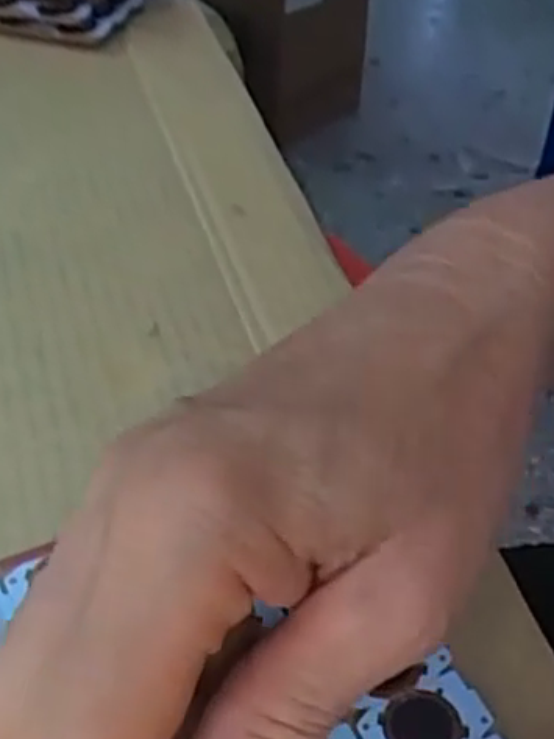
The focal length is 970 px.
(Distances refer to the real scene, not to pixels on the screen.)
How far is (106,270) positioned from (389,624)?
20.5cm

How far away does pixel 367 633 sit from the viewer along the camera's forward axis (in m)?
0.170

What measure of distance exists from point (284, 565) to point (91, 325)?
18.2 cm

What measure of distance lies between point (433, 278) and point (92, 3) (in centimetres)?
33.0

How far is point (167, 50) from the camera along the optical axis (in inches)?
18.62

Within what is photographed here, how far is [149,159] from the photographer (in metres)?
0.396

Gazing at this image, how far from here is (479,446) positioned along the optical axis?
17.2cm

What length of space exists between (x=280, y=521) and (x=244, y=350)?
166 millimetres

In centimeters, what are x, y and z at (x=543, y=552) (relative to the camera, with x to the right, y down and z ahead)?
(13.6, 9.4, 48.3)

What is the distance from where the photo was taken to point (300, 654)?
6.78 inches

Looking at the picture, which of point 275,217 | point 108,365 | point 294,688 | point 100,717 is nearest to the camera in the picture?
point 100,717

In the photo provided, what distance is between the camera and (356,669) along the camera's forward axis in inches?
6.74

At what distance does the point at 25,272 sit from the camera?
0.342 m

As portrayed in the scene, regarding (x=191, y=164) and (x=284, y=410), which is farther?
(x=191, y=164)

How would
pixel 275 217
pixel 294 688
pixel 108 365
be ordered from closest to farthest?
pixel 294 688 < pixel 108 365 < pixel 275 217

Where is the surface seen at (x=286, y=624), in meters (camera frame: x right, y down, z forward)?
(0.002, 0.047, 0.175)

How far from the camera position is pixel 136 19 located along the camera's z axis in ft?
1.603

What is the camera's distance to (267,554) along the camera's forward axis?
6.13 inches

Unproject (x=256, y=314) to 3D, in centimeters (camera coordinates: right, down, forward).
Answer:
(-0.7, -1.8, 33.1)

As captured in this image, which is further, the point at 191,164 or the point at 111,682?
the point at 191,164

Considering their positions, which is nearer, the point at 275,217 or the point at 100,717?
the point at 100,717

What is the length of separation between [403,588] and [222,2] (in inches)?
70.85

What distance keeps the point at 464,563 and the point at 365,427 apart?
0.106 ft
